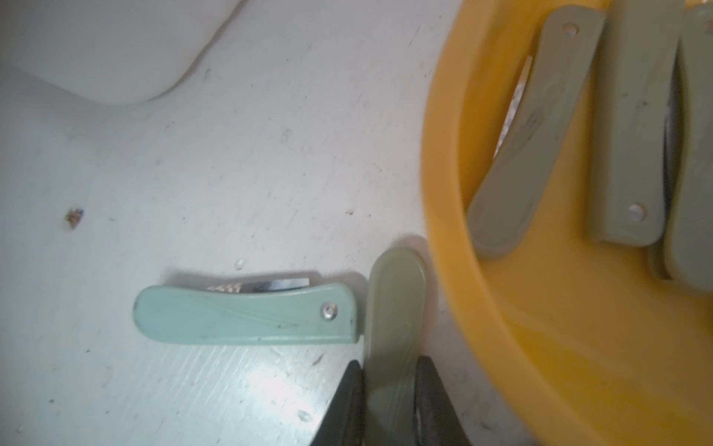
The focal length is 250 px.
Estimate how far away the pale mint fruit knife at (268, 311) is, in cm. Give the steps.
Physical size ≈ 9.5 cm
Edge pixels: (133, 315), (356, 310)
Size in pixels = sqrt((356 - 133)^2 + (315 - 310)^2) = 223 px
Distance from the camera = focal length * physical size / size in pixels = 250 * 9.5 / 223 = 10.7 cm
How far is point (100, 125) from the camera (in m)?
0.125
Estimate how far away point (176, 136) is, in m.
0.121
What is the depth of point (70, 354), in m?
0.111
